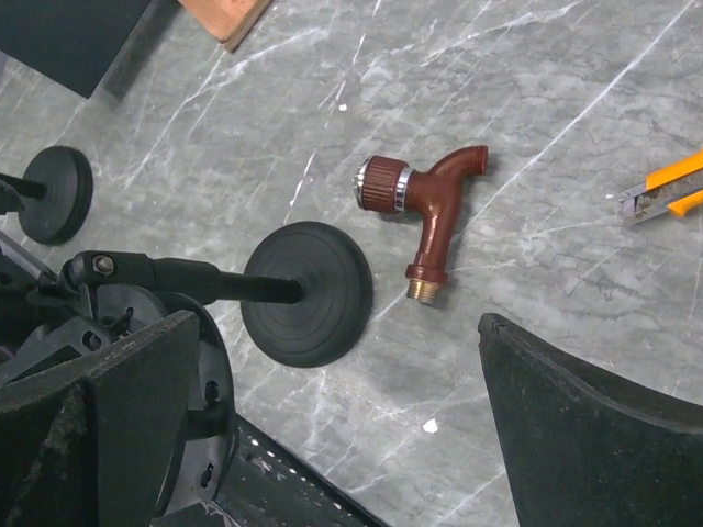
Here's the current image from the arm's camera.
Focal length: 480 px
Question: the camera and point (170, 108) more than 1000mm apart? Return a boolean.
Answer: false

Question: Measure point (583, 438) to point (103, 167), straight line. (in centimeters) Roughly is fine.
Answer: 53

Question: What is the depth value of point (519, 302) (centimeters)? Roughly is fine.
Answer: 30

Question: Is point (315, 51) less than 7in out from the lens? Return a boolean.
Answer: false

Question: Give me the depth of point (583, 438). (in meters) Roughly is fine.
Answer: 0.08

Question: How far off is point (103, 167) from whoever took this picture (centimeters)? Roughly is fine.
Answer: 50

